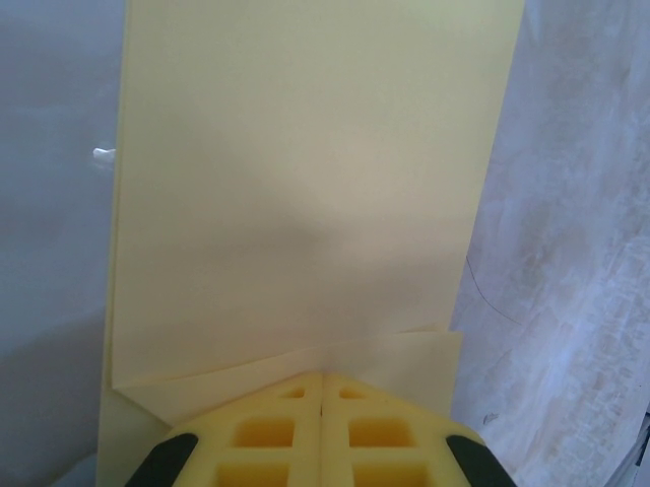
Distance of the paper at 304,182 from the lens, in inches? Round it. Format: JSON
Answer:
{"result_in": 3}
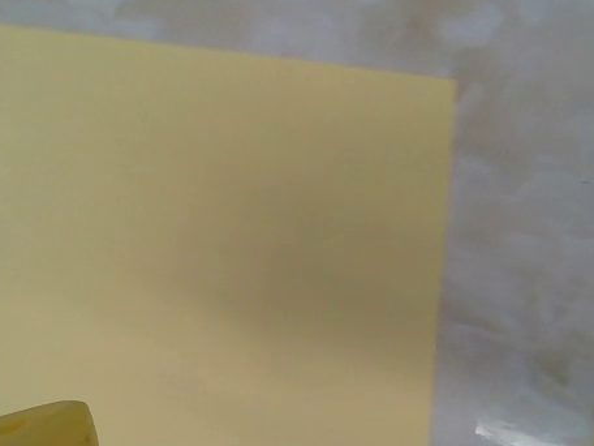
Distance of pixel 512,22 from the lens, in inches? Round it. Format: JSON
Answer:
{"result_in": 7}
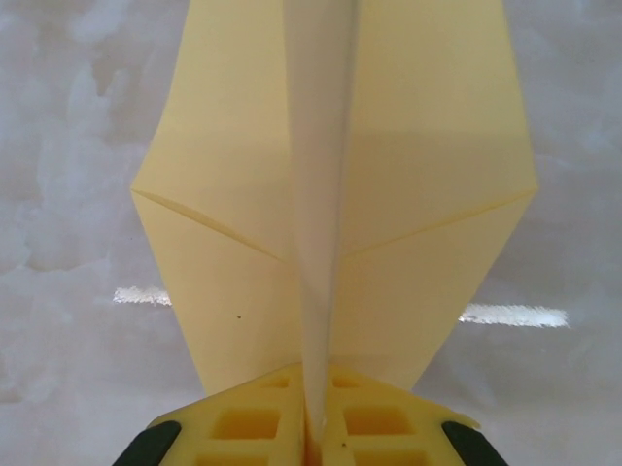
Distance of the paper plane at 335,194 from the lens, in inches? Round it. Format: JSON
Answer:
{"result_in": 4}
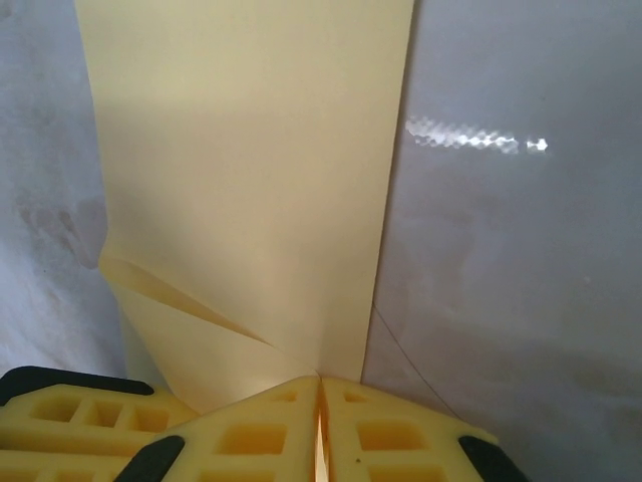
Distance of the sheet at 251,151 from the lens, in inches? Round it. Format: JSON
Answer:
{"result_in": 3}
